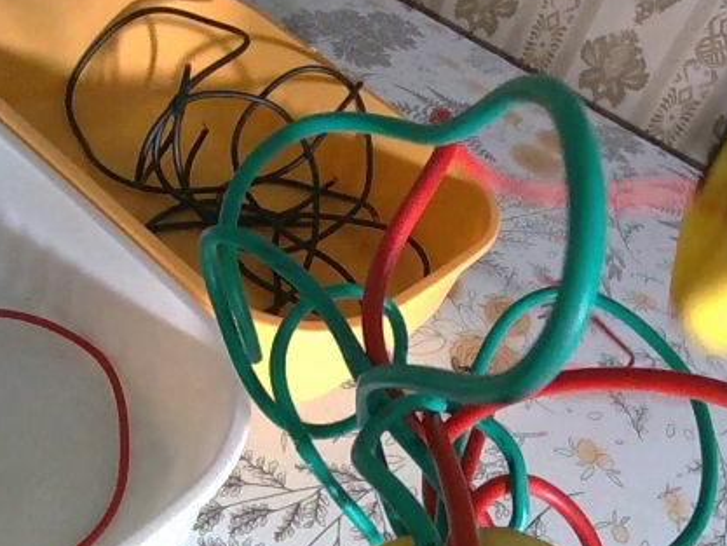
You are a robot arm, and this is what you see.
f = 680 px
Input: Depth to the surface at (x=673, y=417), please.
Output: about 34.3 centimeters
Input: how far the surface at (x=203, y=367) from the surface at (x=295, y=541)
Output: about 7.5 centimeters
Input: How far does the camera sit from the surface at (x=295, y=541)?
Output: about 24.8 centimeters
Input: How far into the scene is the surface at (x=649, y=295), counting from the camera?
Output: about 41.7 centimeters
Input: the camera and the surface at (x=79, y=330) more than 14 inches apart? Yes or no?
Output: no
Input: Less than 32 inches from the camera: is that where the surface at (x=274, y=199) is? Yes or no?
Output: yes
